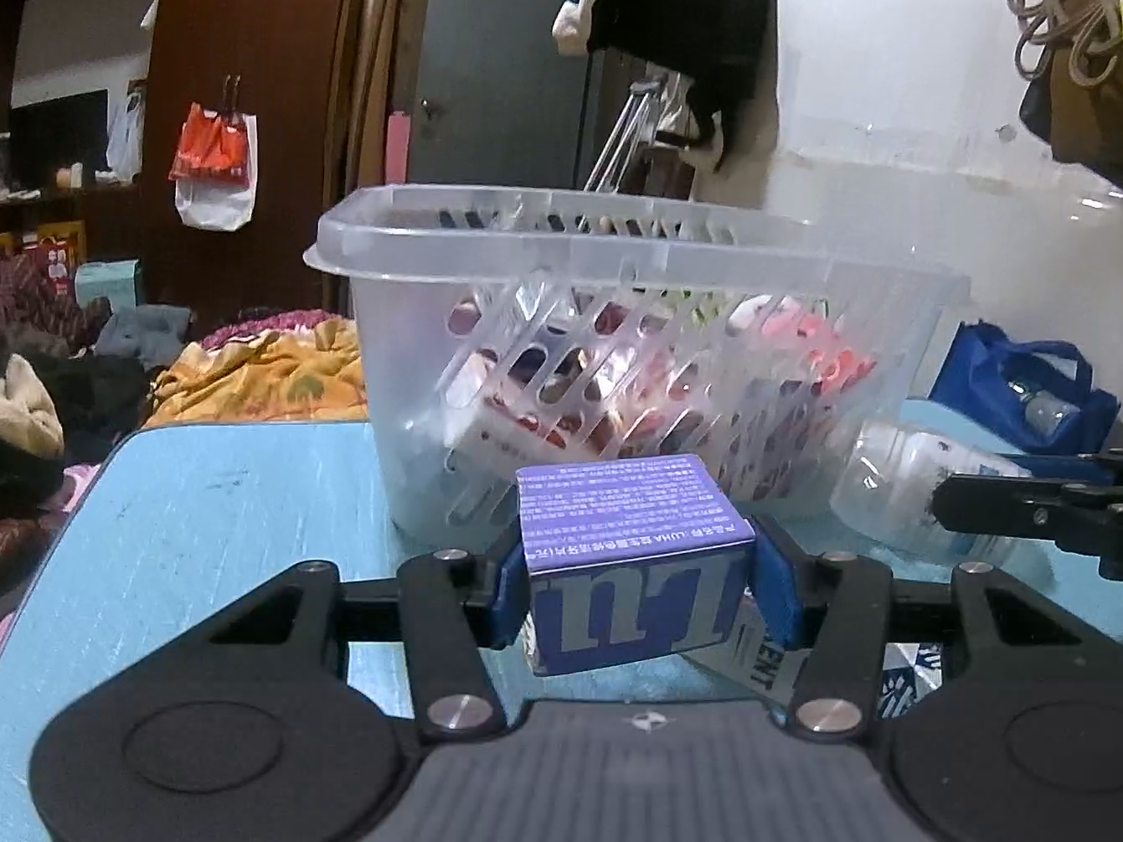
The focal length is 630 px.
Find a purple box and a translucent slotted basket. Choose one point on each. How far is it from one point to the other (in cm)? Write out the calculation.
Purple box: at (636, 549), depth ~ 12.8 cm
Translucent slotted basket: at (528, 325), depth ~ 20.3 cm
Difference across the image ~ 6.5 cm
Depth difference = 20.3 - 12.8 = 7.5 cm
Distance = sqrt(difference across the image**2 + depth difference**2) = sqrt(6.5**2 + 7.5**2) = 9.9 cm
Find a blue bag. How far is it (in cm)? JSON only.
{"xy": [980, 367], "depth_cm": 70.3}
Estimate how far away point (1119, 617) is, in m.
0.222
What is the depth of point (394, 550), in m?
0.230
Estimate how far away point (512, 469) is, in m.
0.229
